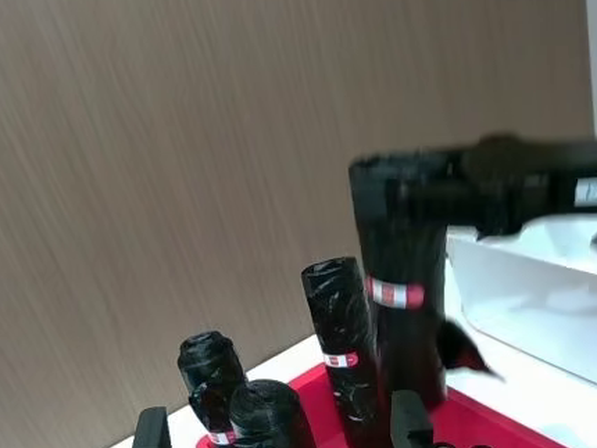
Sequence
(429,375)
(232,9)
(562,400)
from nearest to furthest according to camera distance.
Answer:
(429,375) < (562,400) < (232,9)

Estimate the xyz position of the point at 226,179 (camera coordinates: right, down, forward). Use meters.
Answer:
(-0.077, -0.047, 0.580)

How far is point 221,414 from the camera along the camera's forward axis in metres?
0.366

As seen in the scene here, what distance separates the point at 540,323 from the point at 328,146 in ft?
0.951

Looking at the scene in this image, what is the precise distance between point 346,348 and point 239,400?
0.152 meters

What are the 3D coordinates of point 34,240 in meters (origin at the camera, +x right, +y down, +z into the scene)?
(-0.244, 0.015, 0.487)

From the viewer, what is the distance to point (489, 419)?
0.377 meters

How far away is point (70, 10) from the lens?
1.560 ft

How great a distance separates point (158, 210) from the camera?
54.5cm

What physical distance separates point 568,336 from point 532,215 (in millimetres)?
268

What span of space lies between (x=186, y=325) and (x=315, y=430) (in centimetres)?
18.5

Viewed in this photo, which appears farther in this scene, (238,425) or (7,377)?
(7,377)

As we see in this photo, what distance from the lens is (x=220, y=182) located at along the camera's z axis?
1.888 feet

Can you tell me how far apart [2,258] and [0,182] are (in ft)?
0.227

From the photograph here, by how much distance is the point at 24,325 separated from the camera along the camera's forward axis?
49.3 centimetres

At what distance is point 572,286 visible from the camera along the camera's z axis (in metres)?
0.449

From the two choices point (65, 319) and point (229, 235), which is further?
point (229, 235)

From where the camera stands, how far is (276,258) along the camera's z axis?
2.061 feet

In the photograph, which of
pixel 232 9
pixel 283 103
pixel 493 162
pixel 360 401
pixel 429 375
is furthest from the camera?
pixel 283 103

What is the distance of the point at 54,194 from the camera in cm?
49.1

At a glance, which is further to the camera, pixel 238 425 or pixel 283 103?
pixel 283 103

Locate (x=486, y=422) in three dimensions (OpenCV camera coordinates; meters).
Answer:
(0.128, 0.136, 0.380)

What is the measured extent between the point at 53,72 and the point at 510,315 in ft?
1.578
